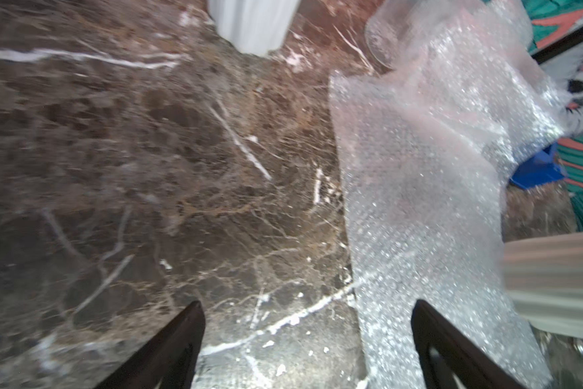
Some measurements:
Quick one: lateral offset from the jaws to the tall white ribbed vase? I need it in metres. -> 0.050 m left, approximately.
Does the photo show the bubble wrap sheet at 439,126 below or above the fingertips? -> The bubble wrap sheet at 439,126 appears above the fingertips in the photo.
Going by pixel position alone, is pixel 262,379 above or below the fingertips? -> Pixel 262,379 appears below the fingertips in the image.
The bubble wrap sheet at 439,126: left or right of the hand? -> Right.
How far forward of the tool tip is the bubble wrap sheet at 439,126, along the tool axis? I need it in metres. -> 0.299 m forward.
